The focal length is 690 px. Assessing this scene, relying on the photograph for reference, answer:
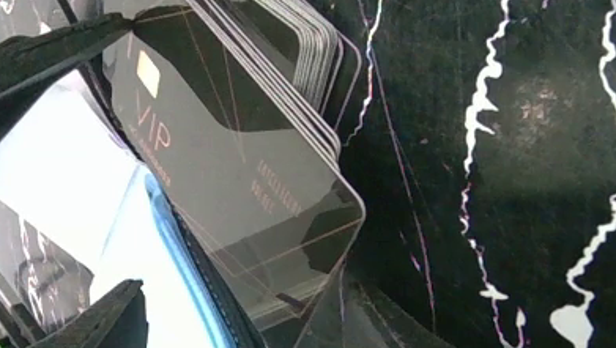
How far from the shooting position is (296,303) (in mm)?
153

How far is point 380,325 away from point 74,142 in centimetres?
15.6

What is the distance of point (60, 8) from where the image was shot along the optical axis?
0.763ft

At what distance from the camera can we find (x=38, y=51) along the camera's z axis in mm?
153

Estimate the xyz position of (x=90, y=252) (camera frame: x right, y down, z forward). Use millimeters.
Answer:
(-90, 32, 274)

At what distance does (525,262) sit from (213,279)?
0.356 feet

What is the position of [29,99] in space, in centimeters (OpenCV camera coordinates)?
(-7.2, -1.9, 17.2)

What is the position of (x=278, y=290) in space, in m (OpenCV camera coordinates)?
(-0.007, 0.027, 0.157)

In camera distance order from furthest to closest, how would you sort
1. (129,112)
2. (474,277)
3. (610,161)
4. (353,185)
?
1. (129,112)
2. (353,185)
3. (474,277)
4. (610,161)

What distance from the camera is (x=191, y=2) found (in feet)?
0.50

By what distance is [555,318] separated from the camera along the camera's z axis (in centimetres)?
11.4

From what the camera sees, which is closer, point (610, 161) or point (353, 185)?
point (610, 161)

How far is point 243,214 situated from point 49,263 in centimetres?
24.3

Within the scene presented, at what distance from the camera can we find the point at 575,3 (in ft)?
0.33

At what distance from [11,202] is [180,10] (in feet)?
0.53

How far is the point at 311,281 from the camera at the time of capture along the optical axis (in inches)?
5.79

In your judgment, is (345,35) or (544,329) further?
(345,35)

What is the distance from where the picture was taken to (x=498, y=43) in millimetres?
110

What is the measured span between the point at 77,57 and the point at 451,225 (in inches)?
3.78

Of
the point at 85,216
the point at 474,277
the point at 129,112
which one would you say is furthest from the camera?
the point at 85,216

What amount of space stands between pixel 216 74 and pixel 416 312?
0.221ft

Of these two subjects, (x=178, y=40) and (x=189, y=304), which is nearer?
(x=178, y=40)

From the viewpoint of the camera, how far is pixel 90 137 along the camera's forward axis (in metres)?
0.23
